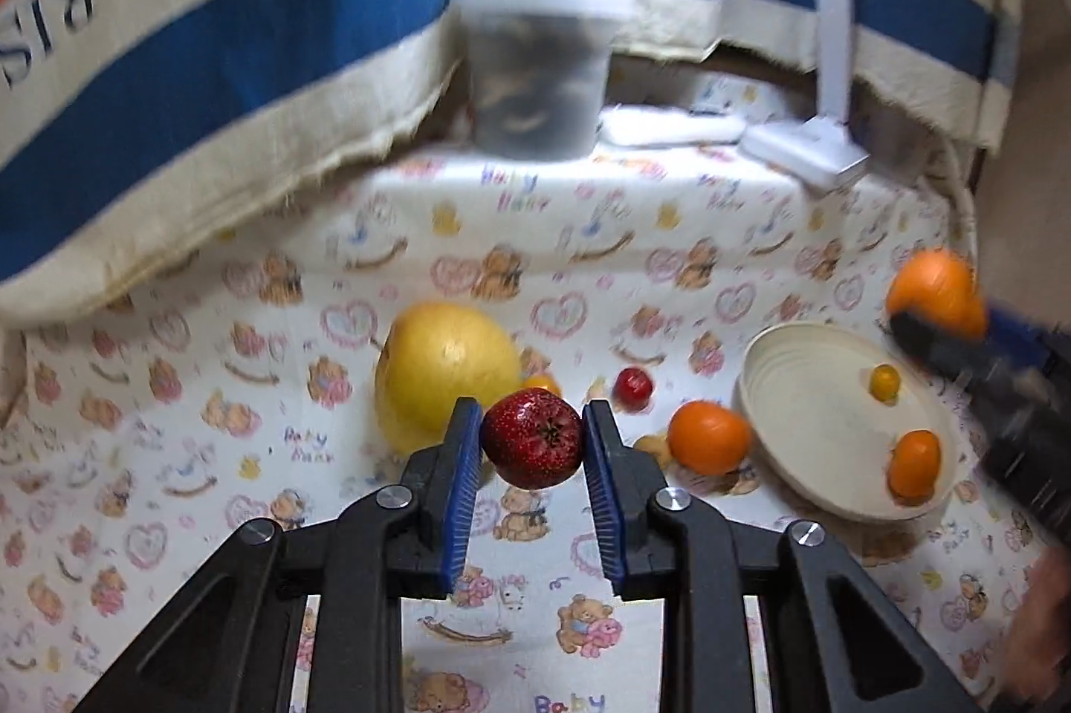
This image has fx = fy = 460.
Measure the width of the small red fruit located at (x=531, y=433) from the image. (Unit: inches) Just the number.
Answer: 1.0
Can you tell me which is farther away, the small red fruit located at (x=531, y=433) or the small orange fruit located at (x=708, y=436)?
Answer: small orange fruit
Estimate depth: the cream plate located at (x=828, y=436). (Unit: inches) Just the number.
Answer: 10.1
